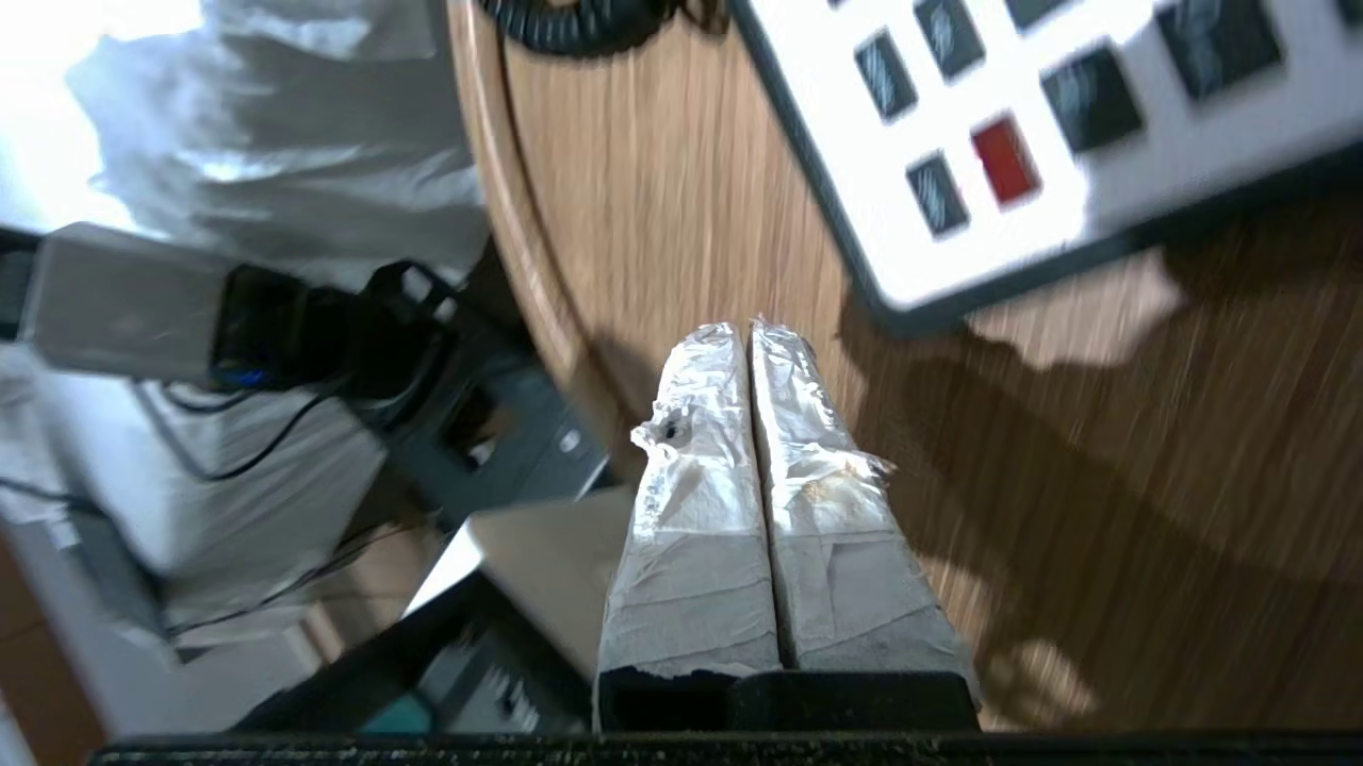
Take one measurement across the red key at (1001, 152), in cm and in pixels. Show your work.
Physical span ≈ 1.2 cm
Opposite edges: (989, 124), (1021, 198)
Apparent span = √((1021 - 989)² + (198 - 124)²) = 81 px
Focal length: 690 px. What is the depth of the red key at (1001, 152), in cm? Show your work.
Depth = focal length · physical span / apparent span = 690 · 1.2 / 81 = 10.2 cm
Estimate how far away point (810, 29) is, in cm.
12.1
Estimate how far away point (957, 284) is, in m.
0.120
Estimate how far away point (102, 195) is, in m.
0.487
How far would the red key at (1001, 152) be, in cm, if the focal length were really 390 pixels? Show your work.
Depth = focal length · physical span / apparent span = 390 · 1.2 / 81 = 5.8 cm
